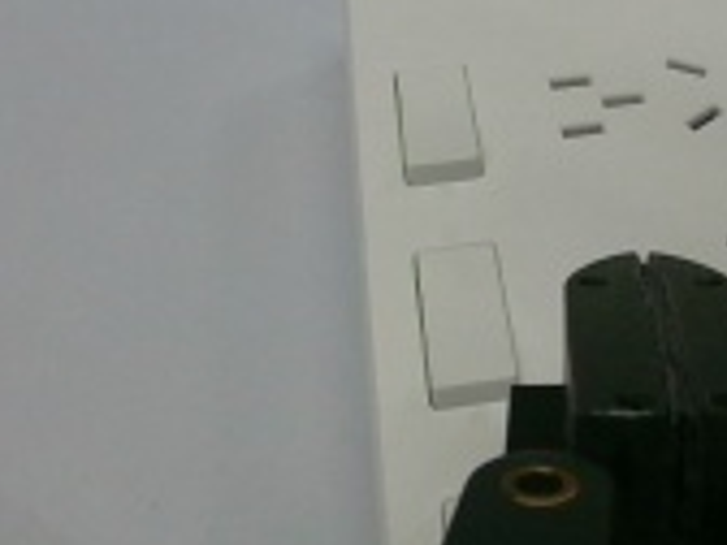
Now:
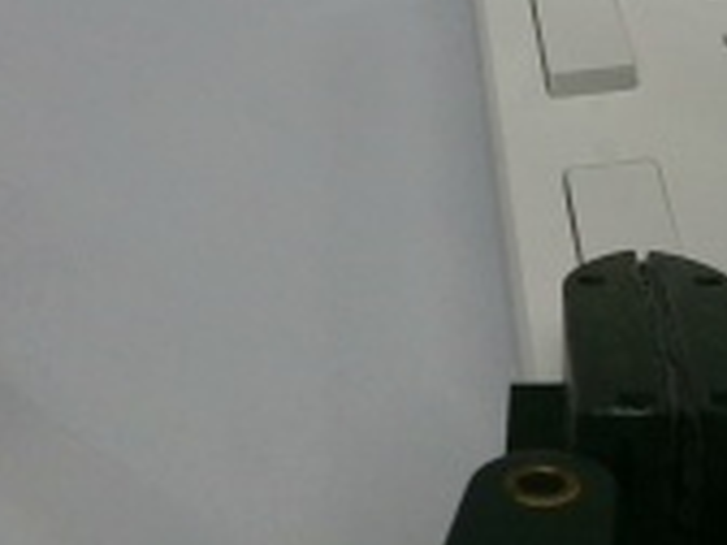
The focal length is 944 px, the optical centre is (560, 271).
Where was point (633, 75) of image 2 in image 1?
[481, 165]
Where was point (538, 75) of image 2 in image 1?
[398, 165]
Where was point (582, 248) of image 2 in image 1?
[425, 325]
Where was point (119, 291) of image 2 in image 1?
[30, 358]
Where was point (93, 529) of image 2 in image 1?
out of view
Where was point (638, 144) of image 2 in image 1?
[480, 229]
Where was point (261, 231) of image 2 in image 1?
[161, 300]
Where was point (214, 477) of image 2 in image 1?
[113, 524]
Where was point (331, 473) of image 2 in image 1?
[216, 518]
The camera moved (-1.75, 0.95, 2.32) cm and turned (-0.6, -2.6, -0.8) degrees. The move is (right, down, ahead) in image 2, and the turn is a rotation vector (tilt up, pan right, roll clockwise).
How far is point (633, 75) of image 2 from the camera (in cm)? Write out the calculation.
In image 1: (481, 165)
Lens distortion: small
Corrected for the turn = (481, 165) rotated by (0.6, 2.6, 0.8) degrees = (525, 154)
Disparity in x = 525 - 633 = -108 px
Pixels from centre = 525 - 560 = -35 px
Depth = (focal length * move right - pixels from centre * move ahead) / disparity = (944 * (-1.75) - (-35) * 2.32) / (-108) = (-1652 - (-81.2)) / (-108) = -1570.8 / (-108) = 14.5 cm
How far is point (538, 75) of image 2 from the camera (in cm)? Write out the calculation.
In image 1: (398, 165)
Lens distortion: small
Corrected for the turn = (398, 165) rotated by (0.6, 2.6, 0.8) degrees = (443, 154)
Disparity in x = 443 - 538 = -95 px
Pixels from centre = 443 - 560 = -117 px
Depth = (focal length * move right - pixels from centre * move ahead) / disparity = (944 * (-1.75) - (-117) * 2.32) / (-95) = (-1652 - (-271.44)) / (-95) = -1380.56 / (-95) = 14.5 cm
